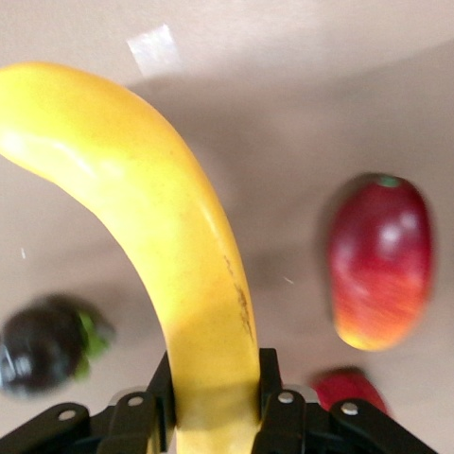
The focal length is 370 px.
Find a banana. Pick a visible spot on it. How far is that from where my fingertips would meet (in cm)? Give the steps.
Where the fingertips would meet: at (221, 369), depth: about 16.4 cm
Banana: at (65, 123), depth: about 9.9 cm
Forward = object depth - fingertip depth = 9.9 - 16.4 = -6.5 cm
Right of the fingertips: about -3.8 cm
Down from the fingertips: about -9.1 cm
Total distance = sqrt(forward^2 + right^2 + down^2) = sqrt((-6.5)^2 + (-3.8)^2 + (-9.1)^2) = 11.8 cm
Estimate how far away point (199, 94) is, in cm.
21.1
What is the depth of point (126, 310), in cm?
27.7
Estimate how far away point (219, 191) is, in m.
0.238
